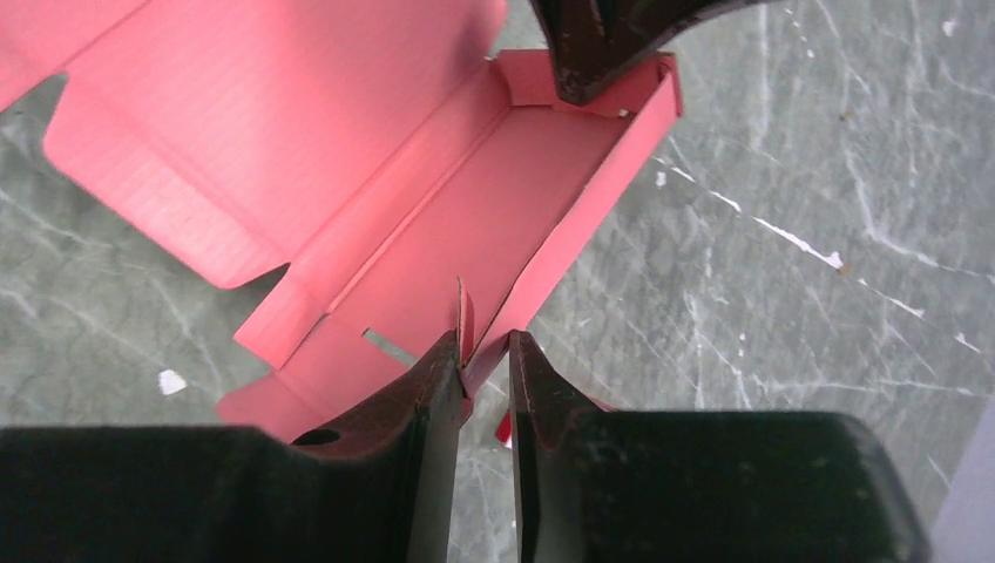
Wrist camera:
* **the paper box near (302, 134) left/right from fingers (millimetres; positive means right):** -65
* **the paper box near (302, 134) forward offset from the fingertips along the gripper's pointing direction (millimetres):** 68
